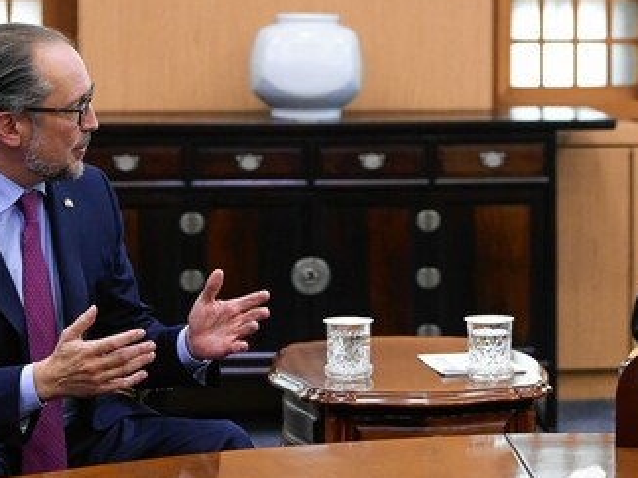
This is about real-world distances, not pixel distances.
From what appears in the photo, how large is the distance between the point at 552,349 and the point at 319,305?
769mm

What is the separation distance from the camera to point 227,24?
7.13 m

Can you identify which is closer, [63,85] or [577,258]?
[63,85]

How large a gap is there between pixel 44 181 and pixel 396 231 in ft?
9.72

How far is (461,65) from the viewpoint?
284 inches

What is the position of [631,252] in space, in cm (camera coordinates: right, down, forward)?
(111, 5, 729)

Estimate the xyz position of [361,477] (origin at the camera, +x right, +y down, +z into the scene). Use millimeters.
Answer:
(59, 330, 2860)

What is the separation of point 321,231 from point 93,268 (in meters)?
2.79

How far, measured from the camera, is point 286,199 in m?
6.65

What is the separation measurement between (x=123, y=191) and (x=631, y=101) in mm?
2030

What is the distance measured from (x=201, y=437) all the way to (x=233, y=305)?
0.26 m

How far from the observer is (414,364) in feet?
13.8

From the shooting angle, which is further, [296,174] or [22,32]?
[296,174]

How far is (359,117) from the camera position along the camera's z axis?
680cm

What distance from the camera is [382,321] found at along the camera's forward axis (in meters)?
6.70

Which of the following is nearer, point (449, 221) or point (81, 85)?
point (81, 85)

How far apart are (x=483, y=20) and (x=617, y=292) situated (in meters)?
1.08

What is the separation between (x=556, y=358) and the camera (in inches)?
263

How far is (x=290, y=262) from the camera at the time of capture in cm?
668

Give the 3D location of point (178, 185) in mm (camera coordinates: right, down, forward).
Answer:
(-450, -170, 6609)

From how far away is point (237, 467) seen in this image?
296 cm
